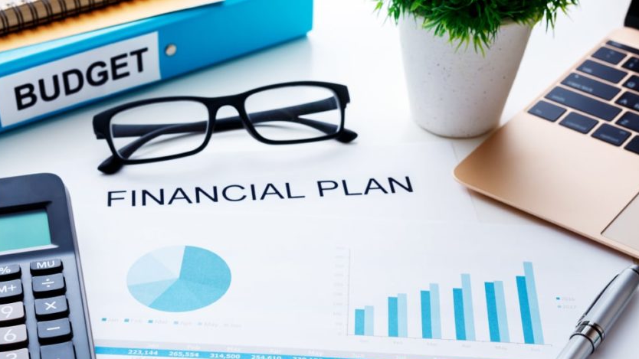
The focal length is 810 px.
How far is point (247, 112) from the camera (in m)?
0.675
